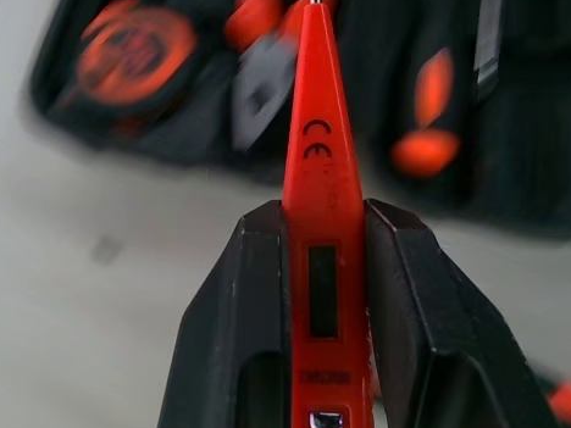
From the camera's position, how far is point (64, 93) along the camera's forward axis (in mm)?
199

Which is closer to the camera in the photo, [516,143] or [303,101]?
[303,101]

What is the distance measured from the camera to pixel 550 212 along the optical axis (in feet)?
0.518

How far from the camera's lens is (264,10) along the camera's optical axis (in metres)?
0.201

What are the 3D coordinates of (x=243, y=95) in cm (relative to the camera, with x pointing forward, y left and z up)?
(18.6, 1.6, 4.6)

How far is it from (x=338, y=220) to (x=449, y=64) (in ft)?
0.406

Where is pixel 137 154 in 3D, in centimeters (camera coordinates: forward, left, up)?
(19.9, 6.1, 2.5)

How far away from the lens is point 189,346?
0.063 meters

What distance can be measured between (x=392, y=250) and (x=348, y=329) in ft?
0.063

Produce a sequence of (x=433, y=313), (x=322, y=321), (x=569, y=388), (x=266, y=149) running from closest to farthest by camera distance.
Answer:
(x=433, y=313) < (x=322, y=321) < (x=569, y=388) < (x=266, y=149)

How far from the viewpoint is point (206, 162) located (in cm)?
19.0

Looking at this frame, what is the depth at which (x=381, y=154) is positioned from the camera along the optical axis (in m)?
0.176

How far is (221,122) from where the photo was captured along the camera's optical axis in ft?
0.599

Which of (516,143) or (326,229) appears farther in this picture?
(516,143)

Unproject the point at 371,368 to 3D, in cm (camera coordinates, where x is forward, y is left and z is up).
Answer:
(9.1, -1.6, -2.9)

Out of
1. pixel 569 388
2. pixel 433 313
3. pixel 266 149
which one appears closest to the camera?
pixel 433 313

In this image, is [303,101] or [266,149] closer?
[303,101]

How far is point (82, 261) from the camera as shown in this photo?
7.71 inches

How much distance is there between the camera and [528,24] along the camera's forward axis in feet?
0.621

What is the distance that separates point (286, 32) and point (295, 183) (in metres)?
0.124

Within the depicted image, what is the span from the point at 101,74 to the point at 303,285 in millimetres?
148

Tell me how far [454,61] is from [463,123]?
0.027 m
